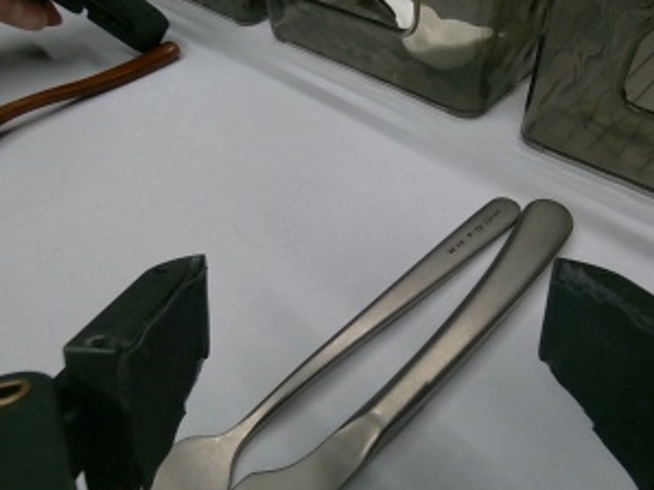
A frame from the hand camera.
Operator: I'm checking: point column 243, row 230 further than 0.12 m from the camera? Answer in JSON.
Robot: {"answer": true}
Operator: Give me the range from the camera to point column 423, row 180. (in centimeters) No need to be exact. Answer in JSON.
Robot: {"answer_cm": 20}
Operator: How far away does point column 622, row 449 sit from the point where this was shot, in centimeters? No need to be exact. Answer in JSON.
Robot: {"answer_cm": 8}
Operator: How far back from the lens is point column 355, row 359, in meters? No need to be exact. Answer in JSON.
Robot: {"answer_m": 0.15}
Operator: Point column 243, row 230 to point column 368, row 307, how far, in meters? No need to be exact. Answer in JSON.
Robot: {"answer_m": 0.06}
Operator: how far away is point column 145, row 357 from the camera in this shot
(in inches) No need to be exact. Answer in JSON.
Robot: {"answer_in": 3}
